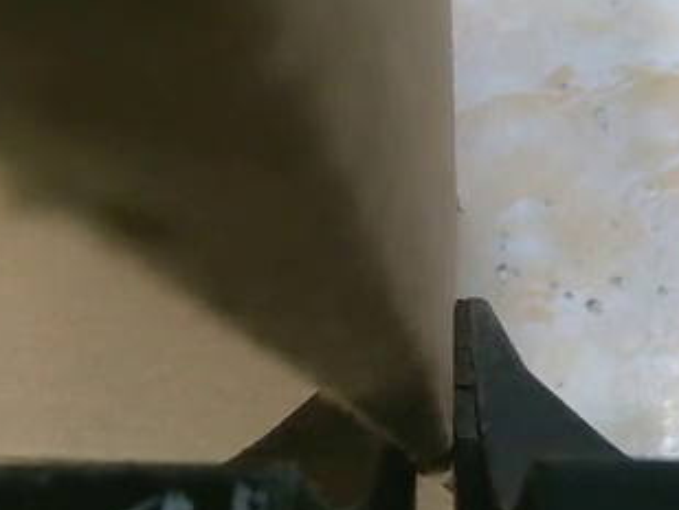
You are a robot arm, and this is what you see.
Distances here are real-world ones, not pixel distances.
Let me check the distance from the spot at pixel (466, 418) to the spot at pixel (121, 396). Reply in plain English. Answer: The spot at pixel (121, 396) lies at a distance from the spot at pixel (466, 418) of about 133 millimeters.
Which one is more in the foreground, the spot at pixel (121, 396) or the spot at pixel (466, 418)? Reply in plain English. Answer: Between the spot at pixel (121, 396) and the spot at pixel (466, 418), the one that comes first in depth is the spot at pixel (466, 418).
What's the z-distance of the spot at pixel (27, 348) from the camera? Reply in plain English. Answer: The camera's distance to the spot at pixel (27, 348) comes out to 214 millimeters.
Tell me the distance from the viewpoint to the spot at pixel (203, 453). Reply in plain English. Answer: The spot at pixel (203, 453) has a depth from the camera of 209 millimeters.
I need to know if the spot at pixel (401, 442) is closer than 50 millimeters to the camera. Return a boolean. Answer: False
Please report the distance between the lens and the spot at pixel (550, 135). Reply in plain English. Answer: Measured from the camera, the spot at pixel (550, 135) is 189 millimeters away.
For this image, is the spot at pixel (462, 111) less than 83 millimeters away from the camera? Return a boolean. Answer: False
